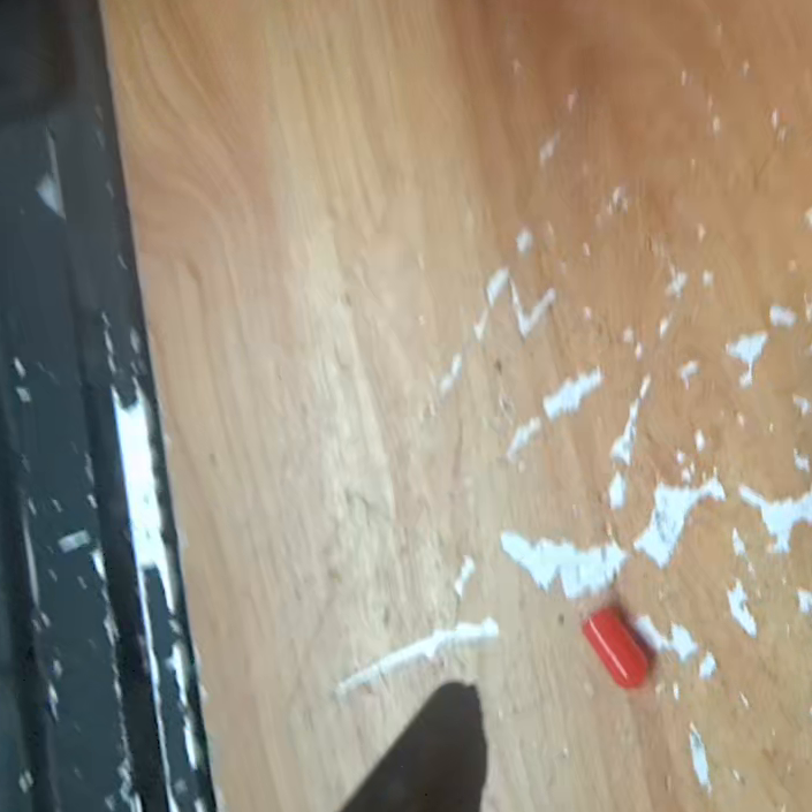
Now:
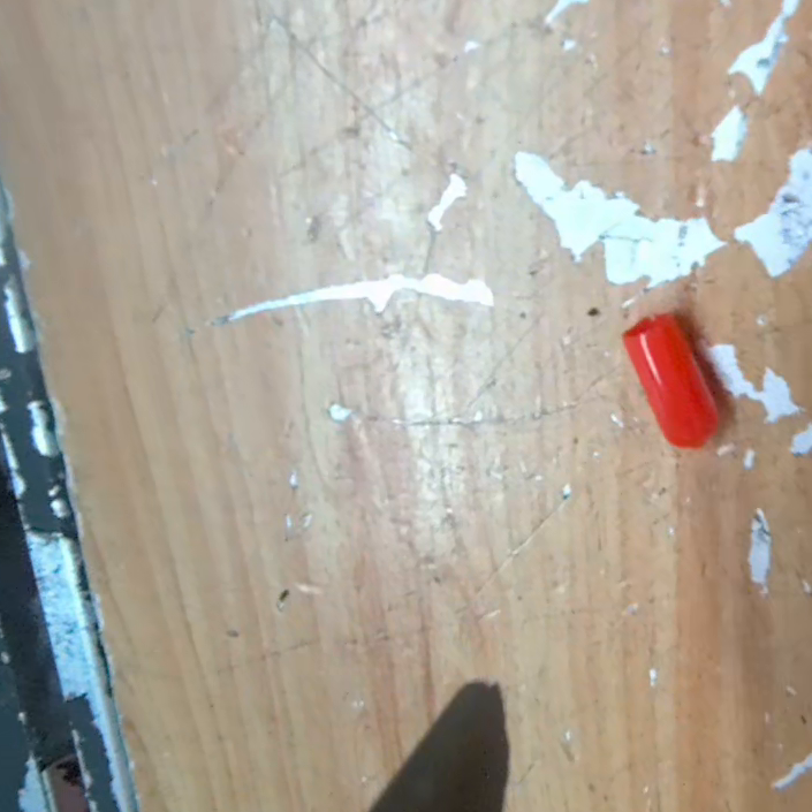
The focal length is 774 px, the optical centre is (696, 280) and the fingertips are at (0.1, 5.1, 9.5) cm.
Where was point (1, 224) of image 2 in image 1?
[187, 673]
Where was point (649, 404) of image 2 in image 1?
[606, 670]
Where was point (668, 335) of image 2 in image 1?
[608, 620]
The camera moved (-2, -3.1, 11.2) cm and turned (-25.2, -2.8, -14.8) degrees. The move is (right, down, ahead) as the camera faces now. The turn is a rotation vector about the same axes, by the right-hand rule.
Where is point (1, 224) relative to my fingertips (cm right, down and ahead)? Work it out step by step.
Same point in image 1: (187, 673)
Lens distortion: small
Corrected for the turn = (187, 673) rotated by (25.2, 2.8, 14.8) degrees = (243, 182)
Shift in x = 243 - 1 = 242 px
Pixels from centre = 243 - 696 = -453 px
Depth = (focal length × move right - pixels from centre × move ahead) / shift = (774 × (-2) - (-453) × 11.2) / 242 = (-1548 - (-5073.6)) / 242 = 3525.6 / 242 = 14.6 cm
Right of the camera = (x - centre x) × depth / focal length = (1 - 696) × 14.6 / 774 = -13.1 cm
Down from the camera = (y - centre y) × depth / focal length = (224 - 280) × 14.6 / 774 = -1.1 cm
Offset = (right, down, depth) - fingertips = (-13.1, -1.1, 14.6) - (0.1, 5.1, 9.5) = (-13.2, -6.2, 5.1) cm
Would closing now pinch that exact spot? no
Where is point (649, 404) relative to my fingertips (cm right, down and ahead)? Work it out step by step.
Same point in image 1: (606, 670)
Lens distortion: small, but non-square pixels can throw off triangulation
Depth ≈ 15.0 cm
Right of the camera ≈ -0.9 cm
Down from the camera ≈ 2.2 cm
Offset = (right, down, depth) - fingertips = (-0.9, 2.2, 15.0) - (0.1, 5.1, 9.5) = (-1.0, -2.9, 5.5) cm
Would closing now pinch that exact spot? no
